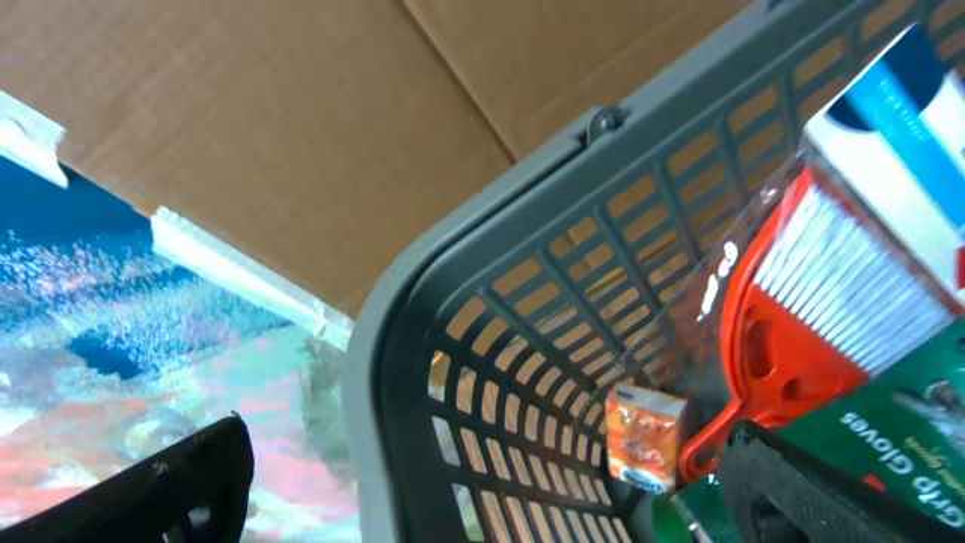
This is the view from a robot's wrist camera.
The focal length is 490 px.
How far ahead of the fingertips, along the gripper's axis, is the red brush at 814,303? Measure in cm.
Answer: 19.4
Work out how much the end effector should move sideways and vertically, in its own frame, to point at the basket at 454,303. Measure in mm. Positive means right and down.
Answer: (-16, 56)
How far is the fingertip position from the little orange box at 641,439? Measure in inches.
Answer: 11.2
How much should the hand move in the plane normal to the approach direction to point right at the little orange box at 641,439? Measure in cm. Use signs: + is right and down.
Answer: (10.9, 18.6)
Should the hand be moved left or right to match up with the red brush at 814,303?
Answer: right
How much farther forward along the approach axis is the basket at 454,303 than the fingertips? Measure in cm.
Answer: 15.1
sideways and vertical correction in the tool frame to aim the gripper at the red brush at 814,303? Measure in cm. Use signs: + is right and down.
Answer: (20.6, 8.1)
